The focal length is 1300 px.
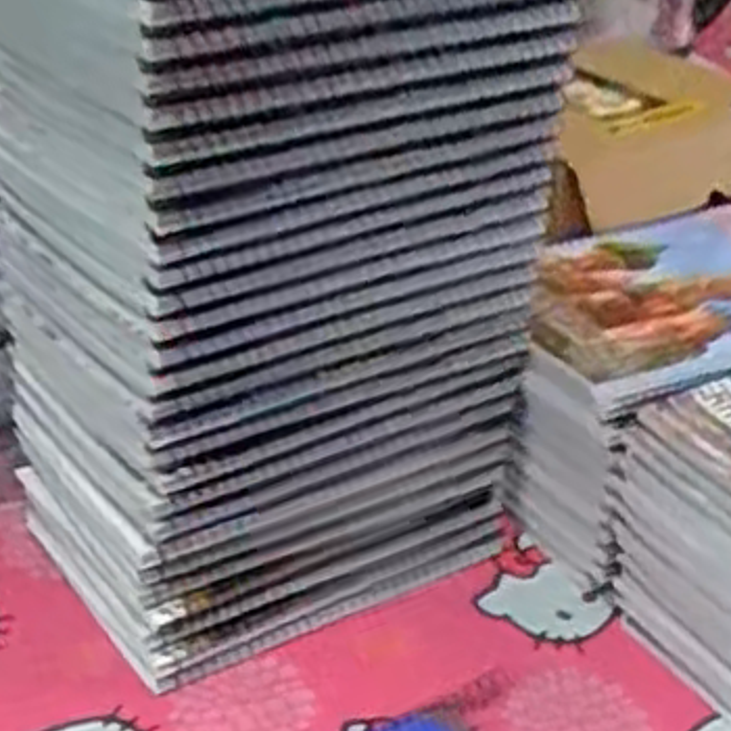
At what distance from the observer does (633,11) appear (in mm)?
1368

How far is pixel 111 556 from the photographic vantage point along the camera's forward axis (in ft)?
1.952

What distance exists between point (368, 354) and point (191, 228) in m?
0.125

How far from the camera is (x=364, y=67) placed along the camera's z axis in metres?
0.499

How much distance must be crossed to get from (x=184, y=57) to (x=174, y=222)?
59 millimetres

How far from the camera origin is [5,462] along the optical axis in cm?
68.9

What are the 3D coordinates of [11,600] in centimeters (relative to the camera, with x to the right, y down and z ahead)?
(-17.5, 11.7, 64.9)

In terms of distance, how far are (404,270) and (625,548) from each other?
0.167 meters

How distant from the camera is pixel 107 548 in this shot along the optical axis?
59.6 centimetres

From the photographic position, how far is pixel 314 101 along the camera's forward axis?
494mm

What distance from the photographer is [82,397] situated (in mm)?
587

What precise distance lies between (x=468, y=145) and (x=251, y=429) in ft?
0.485

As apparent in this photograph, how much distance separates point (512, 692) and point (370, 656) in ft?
0.233

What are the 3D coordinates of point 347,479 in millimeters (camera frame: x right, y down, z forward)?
(-8, 53, 604)

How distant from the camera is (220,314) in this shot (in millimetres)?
516

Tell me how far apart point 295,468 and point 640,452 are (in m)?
0.153

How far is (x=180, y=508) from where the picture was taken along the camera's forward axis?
1.815ft

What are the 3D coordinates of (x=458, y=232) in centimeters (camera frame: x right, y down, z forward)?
(4.1, -5.6, 57.7)
